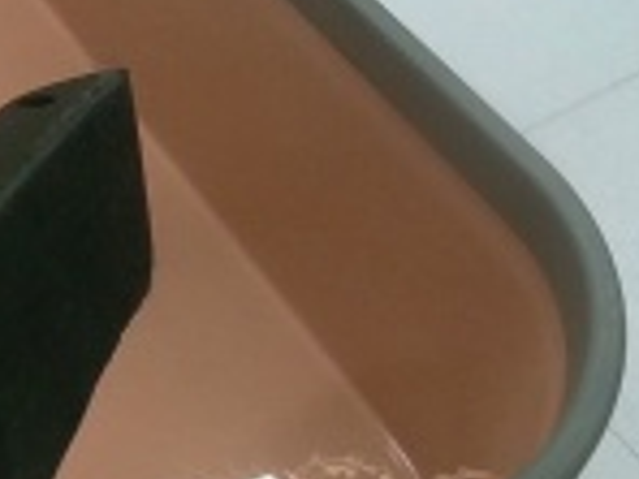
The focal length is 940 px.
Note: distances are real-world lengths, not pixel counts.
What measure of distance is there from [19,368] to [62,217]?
0.02 meters

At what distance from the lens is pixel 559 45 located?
0.28m

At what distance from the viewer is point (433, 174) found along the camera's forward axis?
0.15 meters

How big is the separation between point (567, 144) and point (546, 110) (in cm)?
1.4

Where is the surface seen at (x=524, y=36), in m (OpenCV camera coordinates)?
(0.064, -0.063, 0.285)

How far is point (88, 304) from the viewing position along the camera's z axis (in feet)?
0.33

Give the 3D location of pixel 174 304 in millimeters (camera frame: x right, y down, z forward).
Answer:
(-32, 15, 220)

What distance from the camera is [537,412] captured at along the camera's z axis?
136 millimetres

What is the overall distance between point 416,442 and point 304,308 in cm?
4.0

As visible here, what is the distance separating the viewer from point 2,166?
0.290ft

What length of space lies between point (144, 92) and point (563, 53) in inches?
4.96

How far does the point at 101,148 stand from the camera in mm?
102

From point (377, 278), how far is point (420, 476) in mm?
47

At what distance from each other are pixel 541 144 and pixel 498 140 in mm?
129

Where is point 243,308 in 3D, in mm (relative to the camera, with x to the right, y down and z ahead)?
(-17, 16, 220)

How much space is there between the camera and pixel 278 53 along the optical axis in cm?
17.7

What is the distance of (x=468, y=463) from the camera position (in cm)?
17.6

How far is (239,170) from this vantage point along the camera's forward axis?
0.21m
